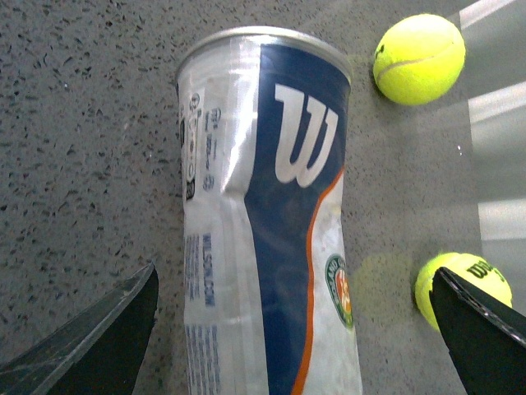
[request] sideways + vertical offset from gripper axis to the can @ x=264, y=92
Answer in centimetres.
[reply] Shift 0.8 centimetres left and 4.9 centimetres up.
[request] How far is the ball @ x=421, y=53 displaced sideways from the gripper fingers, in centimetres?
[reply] 9.7 centimetres right, roughly.
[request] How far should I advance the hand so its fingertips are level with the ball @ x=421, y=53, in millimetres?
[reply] I'd say 163 millimetres.
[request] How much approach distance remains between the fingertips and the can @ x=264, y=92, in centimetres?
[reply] I'd say 2.4 centimetres.
